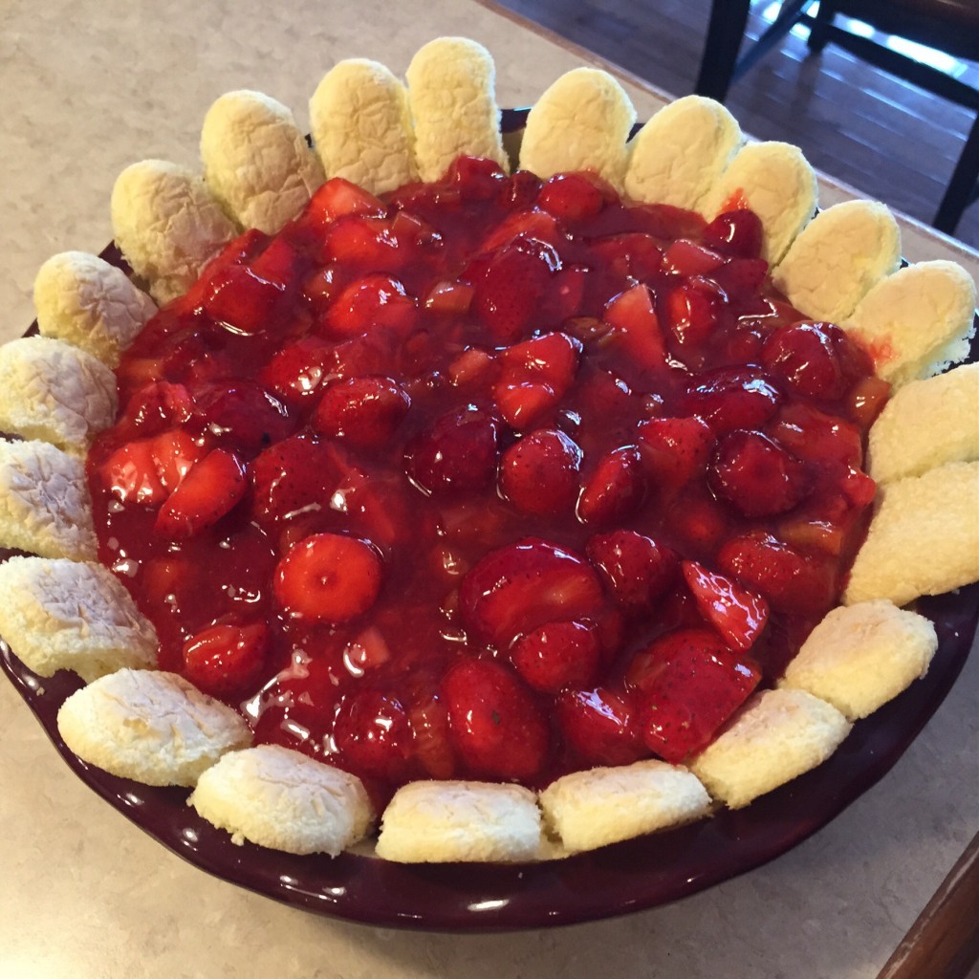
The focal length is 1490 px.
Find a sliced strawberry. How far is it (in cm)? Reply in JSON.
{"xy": [527, 590], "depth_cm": 38.1}
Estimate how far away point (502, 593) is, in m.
0.382
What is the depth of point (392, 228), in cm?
47.1
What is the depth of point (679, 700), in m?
0.368
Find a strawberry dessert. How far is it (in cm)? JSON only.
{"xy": [488, 475], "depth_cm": 41.1}
